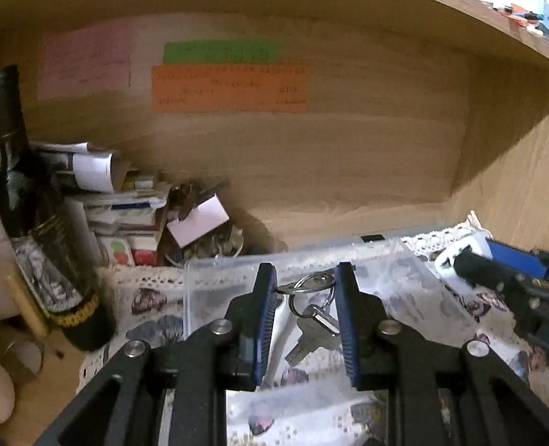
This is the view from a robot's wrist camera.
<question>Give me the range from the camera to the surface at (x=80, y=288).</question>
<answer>23.1 centimeters, roughly.</answer>
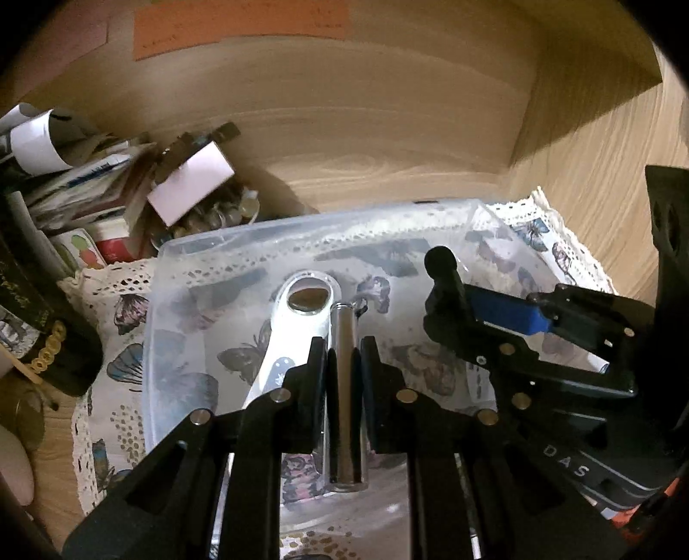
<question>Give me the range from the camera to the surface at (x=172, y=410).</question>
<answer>13.0 centimeters, roughly.</answer>
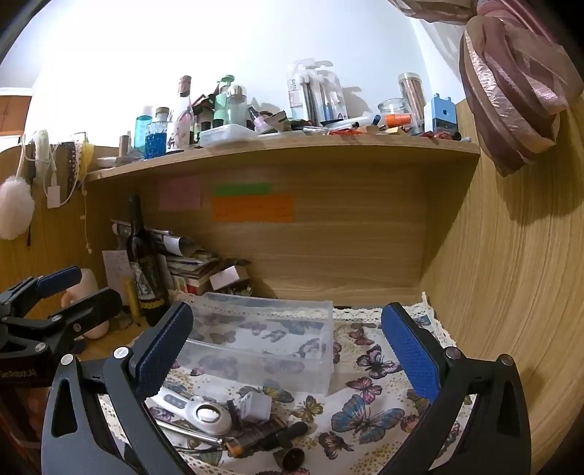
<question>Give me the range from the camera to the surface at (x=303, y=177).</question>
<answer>48.0 centimeters, roughly.</answer>
